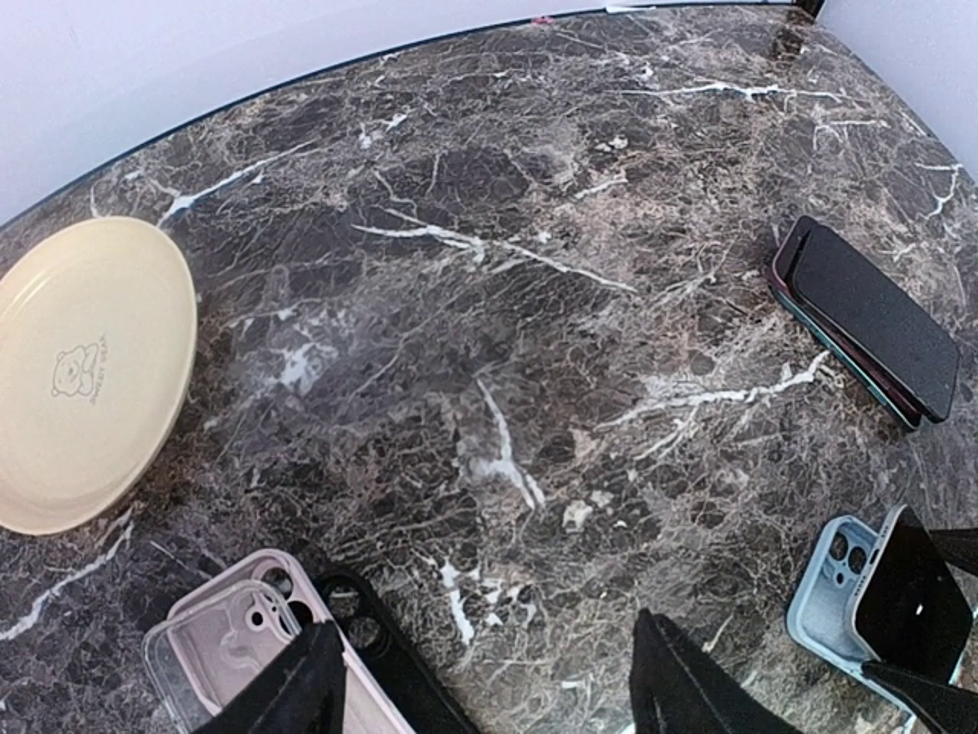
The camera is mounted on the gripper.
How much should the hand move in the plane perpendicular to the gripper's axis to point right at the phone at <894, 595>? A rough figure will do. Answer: 0.20 metres right, 0.09 metres down.
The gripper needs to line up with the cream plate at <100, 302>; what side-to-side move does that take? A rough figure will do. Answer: 0.24 metres left.
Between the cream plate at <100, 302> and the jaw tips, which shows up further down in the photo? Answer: The jaw tips.
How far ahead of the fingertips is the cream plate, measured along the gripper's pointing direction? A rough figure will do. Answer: 0.20 metres.
